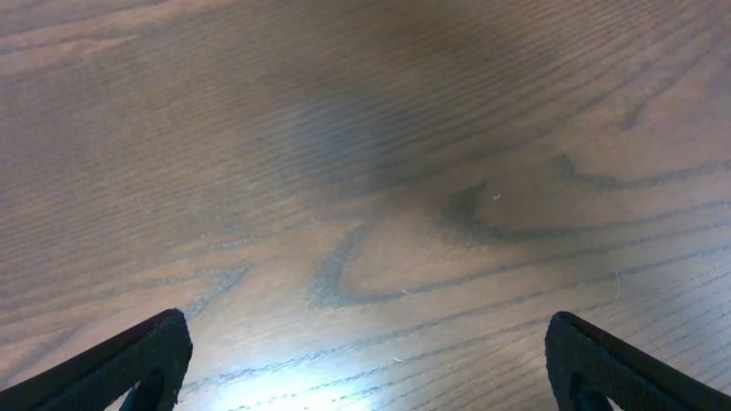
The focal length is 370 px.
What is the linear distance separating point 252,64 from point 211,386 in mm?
210

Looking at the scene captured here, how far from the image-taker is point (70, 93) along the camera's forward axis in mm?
255

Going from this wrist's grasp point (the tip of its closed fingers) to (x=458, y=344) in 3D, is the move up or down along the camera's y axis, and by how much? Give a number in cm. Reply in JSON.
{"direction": "down", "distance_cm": 5.0}

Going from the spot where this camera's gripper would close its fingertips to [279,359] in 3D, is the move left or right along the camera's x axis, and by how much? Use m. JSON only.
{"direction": "left", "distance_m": 0.050}

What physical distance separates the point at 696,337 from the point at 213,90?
0.341 metres

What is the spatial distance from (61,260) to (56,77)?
129 mm

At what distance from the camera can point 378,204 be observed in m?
0.237

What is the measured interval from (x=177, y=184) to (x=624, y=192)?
0.944ft

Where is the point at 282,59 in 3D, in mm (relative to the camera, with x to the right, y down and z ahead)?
(-54, -99, 253)

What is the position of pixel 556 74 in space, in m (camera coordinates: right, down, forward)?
(0.130, -0.086, 0.246)

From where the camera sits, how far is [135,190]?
24.3 cm

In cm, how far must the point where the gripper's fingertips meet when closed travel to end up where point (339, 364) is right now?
14.3

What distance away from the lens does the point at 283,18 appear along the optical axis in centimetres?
25.8

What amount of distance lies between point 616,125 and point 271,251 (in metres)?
0.238

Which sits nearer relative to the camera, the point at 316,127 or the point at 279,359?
the point at 279,359

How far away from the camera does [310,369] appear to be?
223 mm

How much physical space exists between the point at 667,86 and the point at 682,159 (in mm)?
50

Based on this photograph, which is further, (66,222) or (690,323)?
(66,222)

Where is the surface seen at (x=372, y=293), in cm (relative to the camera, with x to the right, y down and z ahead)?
(0.7, 5.6, 22.9)

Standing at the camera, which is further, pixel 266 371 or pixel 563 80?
pixel 563 80

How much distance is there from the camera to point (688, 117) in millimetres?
239

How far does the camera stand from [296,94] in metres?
0.249

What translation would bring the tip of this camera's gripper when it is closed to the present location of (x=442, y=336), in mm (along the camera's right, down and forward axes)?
(49, 45, 129)

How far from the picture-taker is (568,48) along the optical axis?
0.815 ft

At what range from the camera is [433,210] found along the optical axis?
235mm
